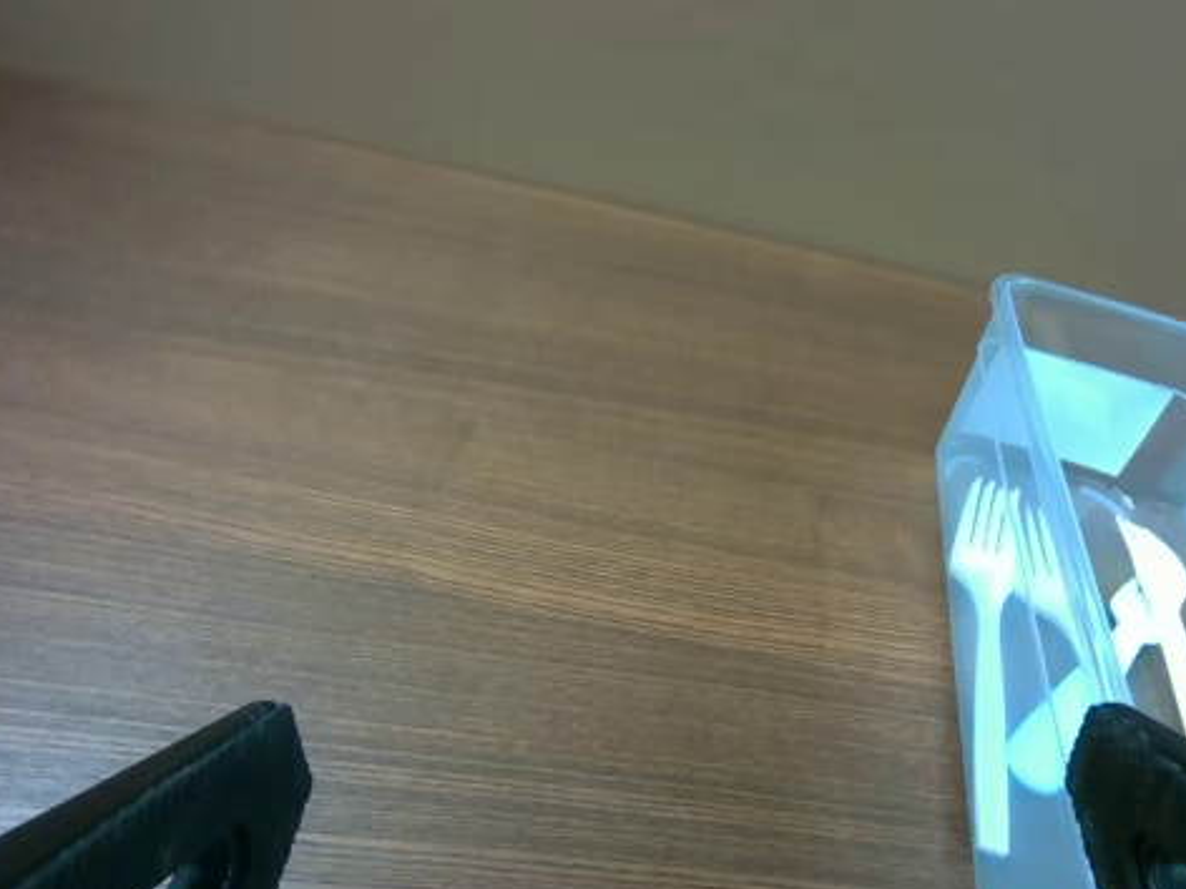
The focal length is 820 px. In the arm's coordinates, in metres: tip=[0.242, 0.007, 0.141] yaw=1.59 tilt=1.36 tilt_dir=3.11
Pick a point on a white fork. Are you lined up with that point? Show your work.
White fork: pixel (986, 543)
Going straight down, the gripper lands: below the picture
Gap right in the picture ~ 0.145 m
Gap up in the picture ~ 0.178 m
Picture right, in the arm's axes = (cos(yaw), sin(yaw)) = (cos(1.59), sin(1.59)) = (-0.019, 1.000)
Picture up, in the arm's axes = (-sin(yaw), cos(yaw)) = (-1.000, -0.019)
Move = gap right * picture right + gap up * picture up = 0.145 * (-0.019, 1.000) + 0.178 * (-1.000, -0.019) = (-0.181, 0.142) m
Target = tip + move = (0.242, 0.007) + (-0.181, 0.142) = (0.061, 0.149) m
Length of the move = sqrt((-0.181)**2 + 0.142**2) = 0.230 m
Lined up (within 0.02 m)? 0.230 >= 0.02, so no
